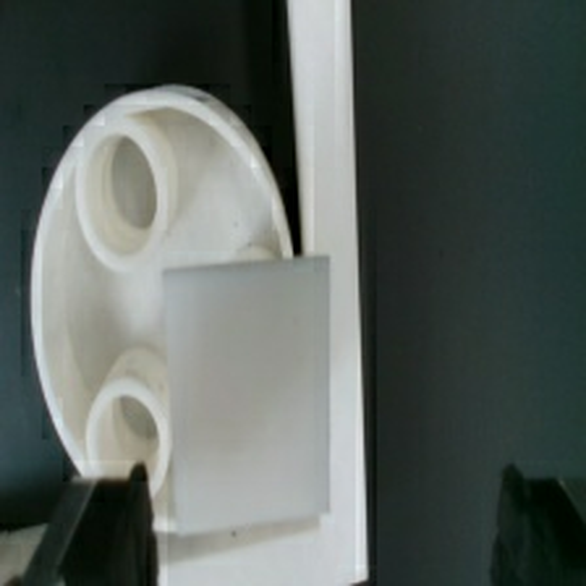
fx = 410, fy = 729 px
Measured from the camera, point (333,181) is 15.4 centimetres away.
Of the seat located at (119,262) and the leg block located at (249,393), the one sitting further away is the seat.
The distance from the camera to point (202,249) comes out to 17.8 centimetres.
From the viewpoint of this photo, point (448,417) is 21.0 centimetres away.
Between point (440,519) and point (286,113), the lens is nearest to point (286,113).
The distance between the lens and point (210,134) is 17.0 centimetres.
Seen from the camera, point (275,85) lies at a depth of 17.6 centimetres.
